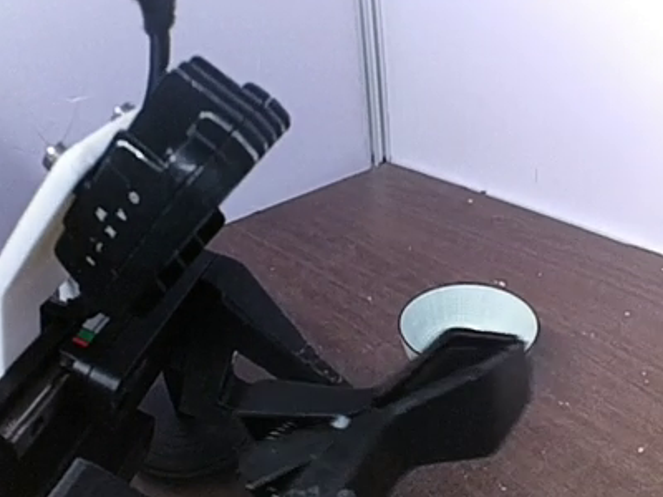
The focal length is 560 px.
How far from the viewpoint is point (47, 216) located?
0.100 m

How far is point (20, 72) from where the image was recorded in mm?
582

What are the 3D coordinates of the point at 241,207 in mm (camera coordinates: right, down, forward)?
(-138, -62, 850)

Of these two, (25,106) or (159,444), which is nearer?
(159,444)

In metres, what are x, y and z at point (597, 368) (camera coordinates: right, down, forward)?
(0.232, 0.107, 0.448)

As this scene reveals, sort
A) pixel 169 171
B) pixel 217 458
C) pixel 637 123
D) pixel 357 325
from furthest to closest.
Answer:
pixel 637 123
pixel 357 325
pixel 217 458
pixel 169 171

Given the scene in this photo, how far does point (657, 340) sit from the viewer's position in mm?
467

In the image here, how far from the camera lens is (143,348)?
0.144m

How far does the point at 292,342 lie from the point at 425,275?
44.8 centimetres

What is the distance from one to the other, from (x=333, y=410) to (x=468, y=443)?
4.0 cm

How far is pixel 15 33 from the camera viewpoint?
1.842 feet

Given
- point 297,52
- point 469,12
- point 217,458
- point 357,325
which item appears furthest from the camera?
point 297,52

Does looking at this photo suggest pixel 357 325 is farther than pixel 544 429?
Yes

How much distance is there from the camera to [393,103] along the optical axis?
913 mm

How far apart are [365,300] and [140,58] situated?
42.4cm

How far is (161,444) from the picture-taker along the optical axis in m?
0.397

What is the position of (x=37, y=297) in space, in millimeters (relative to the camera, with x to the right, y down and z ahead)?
(-72, 13, 125)

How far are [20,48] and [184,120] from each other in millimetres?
630

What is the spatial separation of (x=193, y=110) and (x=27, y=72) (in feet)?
2.068

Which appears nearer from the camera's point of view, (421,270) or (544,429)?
(544,429)

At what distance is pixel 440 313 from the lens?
480 mm

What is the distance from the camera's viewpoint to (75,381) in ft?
0.439

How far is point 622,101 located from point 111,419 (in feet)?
2.137
